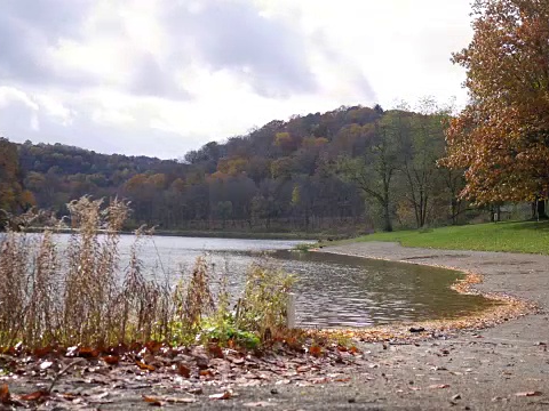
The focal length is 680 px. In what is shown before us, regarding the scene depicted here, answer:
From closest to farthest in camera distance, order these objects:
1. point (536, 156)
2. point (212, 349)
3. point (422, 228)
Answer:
point (212, 349)
point (536, 156)
point (422, 228)

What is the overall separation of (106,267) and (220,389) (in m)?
2.99

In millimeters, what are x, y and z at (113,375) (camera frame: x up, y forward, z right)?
(-1502, 5956, -1421)

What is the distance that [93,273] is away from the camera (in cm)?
795

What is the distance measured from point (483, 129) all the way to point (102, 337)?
31.9 m

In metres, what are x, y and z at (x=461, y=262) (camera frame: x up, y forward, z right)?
(-2.41, 28.89, 7.95)

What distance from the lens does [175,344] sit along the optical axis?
7.53 meters

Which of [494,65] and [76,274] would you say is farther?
[494,65]

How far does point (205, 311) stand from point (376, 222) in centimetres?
6247

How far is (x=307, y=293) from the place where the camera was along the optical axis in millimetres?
18969

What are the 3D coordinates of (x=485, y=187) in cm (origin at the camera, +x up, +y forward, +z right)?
(97, 3737, 1160)

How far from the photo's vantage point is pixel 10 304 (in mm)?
7429

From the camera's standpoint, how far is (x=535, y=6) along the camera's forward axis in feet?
120

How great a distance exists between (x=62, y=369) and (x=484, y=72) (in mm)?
33727

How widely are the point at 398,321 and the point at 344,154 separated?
6324cm

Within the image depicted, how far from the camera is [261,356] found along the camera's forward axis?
7.35m

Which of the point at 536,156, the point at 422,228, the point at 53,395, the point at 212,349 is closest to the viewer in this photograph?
the point at 53,395

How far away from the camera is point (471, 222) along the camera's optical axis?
65486 millimetres

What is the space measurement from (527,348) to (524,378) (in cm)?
229

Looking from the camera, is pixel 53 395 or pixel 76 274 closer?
pixel 53 395

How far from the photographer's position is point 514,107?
113ft

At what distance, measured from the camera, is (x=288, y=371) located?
671 cm

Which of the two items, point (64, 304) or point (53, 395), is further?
point (64, 304)
